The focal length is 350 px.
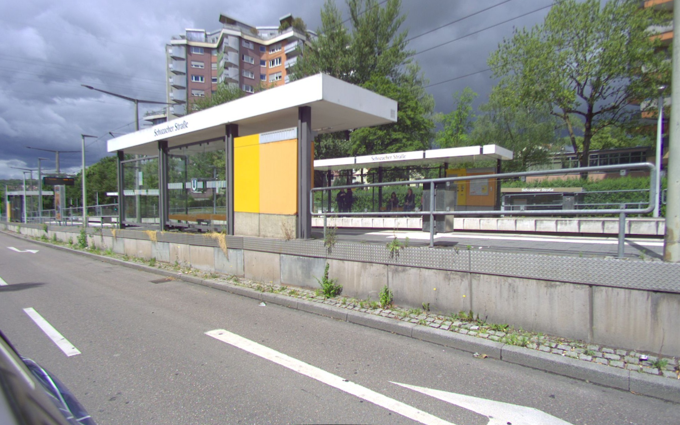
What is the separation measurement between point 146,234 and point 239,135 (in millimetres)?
5157

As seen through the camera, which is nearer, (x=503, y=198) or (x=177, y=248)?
(x=177, y=248)

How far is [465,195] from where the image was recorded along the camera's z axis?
15256 millimetres

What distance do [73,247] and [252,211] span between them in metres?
13.0

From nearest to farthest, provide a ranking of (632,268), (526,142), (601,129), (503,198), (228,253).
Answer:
(632,268) < (228,253) < (503,198) < (601,129) < (526,142)

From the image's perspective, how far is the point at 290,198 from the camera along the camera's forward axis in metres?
6.46

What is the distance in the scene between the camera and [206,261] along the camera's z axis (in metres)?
8.40

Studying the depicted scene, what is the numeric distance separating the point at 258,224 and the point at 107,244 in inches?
370

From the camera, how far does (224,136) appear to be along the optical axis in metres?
9.39

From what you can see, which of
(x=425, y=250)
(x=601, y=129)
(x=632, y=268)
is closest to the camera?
(x=632, y=268)

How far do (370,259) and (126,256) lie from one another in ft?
32.7

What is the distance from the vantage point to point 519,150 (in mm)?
31067

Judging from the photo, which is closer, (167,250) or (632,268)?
(632,268)

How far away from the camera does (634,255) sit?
10.9 ft

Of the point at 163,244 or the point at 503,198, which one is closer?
the point at 163,244

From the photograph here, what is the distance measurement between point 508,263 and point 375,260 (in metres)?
1.82

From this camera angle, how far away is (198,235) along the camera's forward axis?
8.75m

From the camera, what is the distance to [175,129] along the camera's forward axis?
9228 mm

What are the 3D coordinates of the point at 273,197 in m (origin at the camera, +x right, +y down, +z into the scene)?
(-1.17, -0.26, 6.76)

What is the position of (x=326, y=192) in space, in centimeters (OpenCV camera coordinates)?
(-14, -30, 599)

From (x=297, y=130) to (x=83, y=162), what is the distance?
14150 mm

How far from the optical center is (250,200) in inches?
287

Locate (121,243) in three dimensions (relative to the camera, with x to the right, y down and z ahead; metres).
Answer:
(-7.43, 1.11, 12.33)
